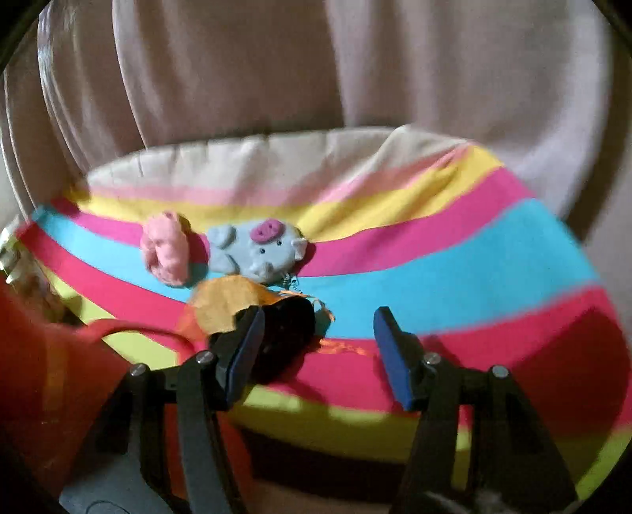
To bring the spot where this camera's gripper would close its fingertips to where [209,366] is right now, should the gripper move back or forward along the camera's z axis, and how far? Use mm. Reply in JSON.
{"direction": "back", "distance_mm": 57}

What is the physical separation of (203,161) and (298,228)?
0.15 m

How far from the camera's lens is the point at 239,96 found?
0.21 m

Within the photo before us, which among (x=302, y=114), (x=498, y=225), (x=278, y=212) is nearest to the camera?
(x=498, y=225)

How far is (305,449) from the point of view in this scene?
5.69 inches

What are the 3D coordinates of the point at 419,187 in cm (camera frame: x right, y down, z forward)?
(8.8, -5.6, 19.7)

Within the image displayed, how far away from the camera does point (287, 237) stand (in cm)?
26.6

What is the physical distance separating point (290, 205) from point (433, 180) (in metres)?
0.15

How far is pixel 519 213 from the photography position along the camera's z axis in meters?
0.10

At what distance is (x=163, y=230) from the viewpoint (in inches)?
10.75

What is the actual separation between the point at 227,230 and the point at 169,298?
0.378ft

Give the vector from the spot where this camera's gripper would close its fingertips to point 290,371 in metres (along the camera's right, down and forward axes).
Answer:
(-0.027, 0.072, 0.072)

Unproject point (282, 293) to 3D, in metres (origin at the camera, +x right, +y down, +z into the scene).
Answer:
(-0.038, 0.044, 0.249)

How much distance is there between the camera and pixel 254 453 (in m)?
0.14

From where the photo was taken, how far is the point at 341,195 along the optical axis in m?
0.24

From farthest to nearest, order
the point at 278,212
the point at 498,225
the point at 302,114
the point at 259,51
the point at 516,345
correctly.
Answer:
1. the point at 278,212
2. the point at 302,114
3. the point at 259,51
4. the point at 498,225
5. the point at 516,345

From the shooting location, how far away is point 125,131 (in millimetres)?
247

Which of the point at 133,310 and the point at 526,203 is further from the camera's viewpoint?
the point at 133,310

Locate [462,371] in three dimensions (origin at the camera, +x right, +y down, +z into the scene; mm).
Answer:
(53, 45, 71)

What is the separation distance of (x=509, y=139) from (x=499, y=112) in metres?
0.02

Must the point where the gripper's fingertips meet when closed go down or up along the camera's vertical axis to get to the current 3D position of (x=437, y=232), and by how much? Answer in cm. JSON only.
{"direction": "up", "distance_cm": 5.2}

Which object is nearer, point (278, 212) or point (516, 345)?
point (516, 345)

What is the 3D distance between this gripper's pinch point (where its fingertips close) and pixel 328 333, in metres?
0.10

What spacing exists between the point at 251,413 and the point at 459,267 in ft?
0.67

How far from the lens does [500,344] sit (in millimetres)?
98

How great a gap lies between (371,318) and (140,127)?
38.1 cm

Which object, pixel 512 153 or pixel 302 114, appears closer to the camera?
pixel 512 153
